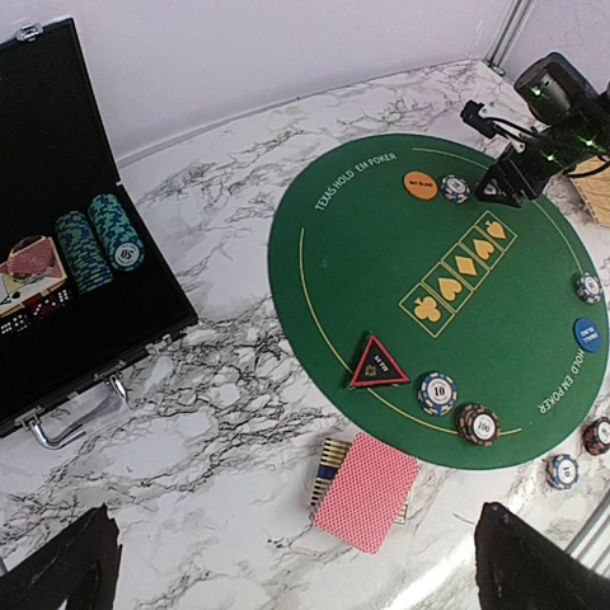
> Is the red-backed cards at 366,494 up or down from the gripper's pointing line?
down
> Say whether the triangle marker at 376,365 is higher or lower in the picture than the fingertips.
Higher.
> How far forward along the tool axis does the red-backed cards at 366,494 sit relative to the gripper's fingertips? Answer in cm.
18.6
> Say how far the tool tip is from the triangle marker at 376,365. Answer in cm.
34.2
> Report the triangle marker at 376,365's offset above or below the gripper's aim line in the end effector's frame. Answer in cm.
13.7 down
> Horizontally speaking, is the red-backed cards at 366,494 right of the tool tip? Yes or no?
Yes.
